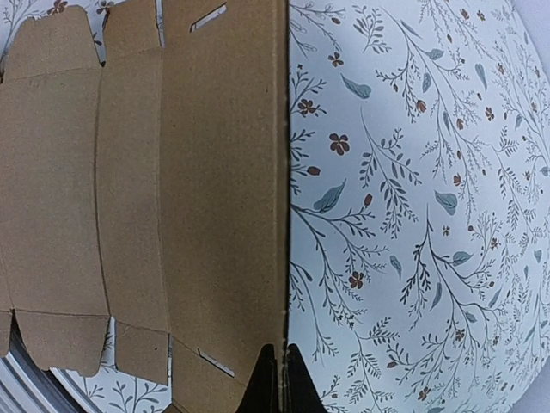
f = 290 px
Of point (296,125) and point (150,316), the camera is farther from point (296,125).
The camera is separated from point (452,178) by 9 in.
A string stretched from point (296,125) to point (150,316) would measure 6 in.
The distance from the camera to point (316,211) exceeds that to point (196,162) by 3 in.
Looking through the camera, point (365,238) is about 9 in away.
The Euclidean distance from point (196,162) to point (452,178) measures 9 in.
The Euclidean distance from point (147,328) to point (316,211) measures 6 in.
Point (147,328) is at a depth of 7 in.
